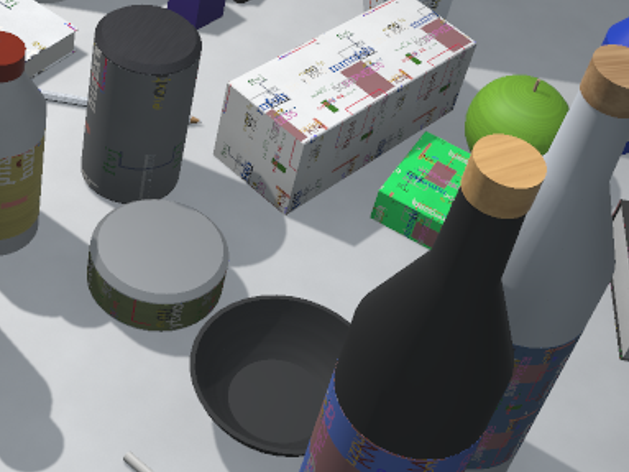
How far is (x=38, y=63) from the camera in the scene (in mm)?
915

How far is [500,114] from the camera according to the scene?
0.897 meters

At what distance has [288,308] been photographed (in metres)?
0.783

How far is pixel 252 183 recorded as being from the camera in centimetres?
88.3

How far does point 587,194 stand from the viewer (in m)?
0.589

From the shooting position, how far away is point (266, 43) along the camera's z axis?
3.272 ft

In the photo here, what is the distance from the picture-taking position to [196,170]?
34.94 inches

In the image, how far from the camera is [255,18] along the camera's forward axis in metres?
1.016

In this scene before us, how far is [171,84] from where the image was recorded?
0.778 metres

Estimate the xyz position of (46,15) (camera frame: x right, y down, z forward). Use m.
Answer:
(-0.196, -0.161, 0.934)
